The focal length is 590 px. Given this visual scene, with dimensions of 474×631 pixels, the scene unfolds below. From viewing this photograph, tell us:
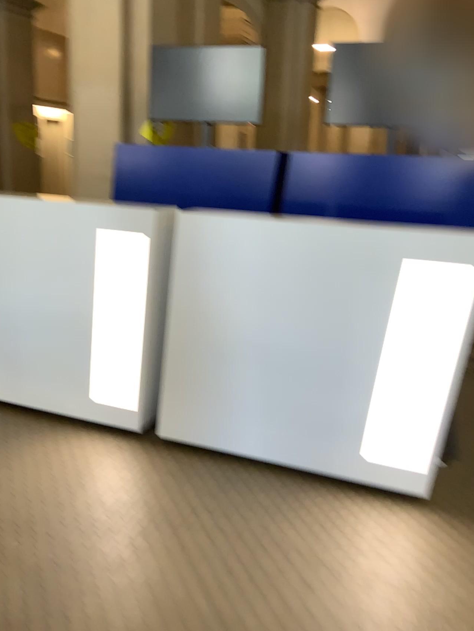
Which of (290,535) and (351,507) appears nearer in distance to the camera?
(290,535)

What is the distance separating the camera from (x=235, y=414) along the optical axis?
9.05 feet

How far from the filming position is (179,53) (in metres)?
4.44

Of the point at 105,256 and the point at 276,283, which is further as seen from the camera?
the point at 105,256

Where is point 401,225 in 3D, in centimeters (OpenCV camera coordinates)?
(78, -42, 277)

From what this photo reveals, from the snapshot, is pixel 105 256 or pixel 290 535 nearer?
pixel 290 535

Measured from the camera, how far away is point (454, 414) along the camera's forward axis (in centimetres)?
354

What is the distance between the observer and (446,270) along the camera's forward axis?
2.23 meters

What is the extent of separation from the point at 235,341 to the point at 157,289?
1.42 feet

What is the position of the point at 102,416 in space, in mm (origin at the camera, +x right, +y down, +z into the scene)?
(-693, 522, 3062)

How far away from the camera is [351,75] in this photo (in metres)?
3.92

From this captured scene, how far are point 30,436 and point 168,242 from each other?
4.13 ft

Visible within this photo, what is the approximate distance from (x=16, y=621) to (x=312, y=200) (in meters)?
3.00

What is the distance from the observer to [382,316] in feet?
7.76

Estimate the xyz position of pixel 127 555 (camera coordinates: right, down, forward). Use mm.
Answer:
(-397, 867, 2154)

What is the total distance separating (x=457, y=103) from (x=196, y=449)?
271cm

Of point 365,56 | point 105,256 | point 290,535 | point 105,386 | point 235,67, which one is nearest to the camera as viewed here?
point 290,535

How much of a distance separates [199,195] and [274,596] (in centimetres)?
299

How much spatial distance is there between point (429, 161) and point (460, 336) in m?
1.78

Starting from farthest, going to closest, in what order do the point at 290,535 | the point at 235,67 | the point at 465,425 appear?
1. the point at 235,67
2. the point at 465,425
3. the point at 290,535

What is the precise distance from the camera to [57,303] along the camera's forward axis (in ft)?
9.80

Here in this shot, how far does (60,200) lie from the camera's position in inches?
113

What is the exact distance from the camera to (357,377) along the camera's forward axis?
248 centimetres
